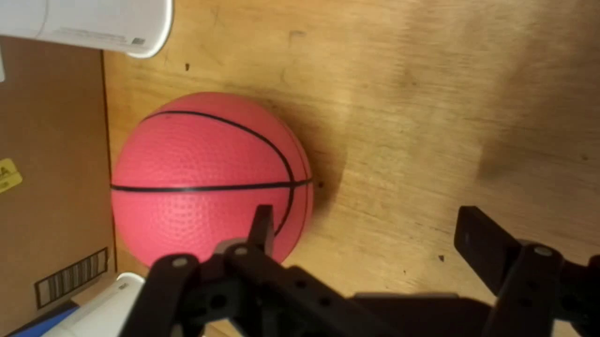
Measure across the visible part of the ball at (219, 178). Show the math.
Actual size: about 11.3 cm
Endpoints: (112, 183), (311, 174)
Size in pixels = sqrt((311 - 112)^2 + (183 - 174)^2) = 199 px
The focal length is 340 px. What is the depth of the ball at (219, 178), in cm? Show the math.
Depth = focal length * actual size / size in pixels = 340 * 11.3 / 199 = 19.3 cm
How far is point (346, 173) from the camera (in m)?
0.240
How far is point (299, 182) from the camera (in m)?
0.199
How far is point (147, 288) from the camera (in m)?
0.096
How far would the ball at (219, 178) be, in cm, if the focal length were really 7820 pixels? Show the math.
Depth = focal length * actual size / size in pixels = 7820 * 11.3 / 199 = 444.1 cm
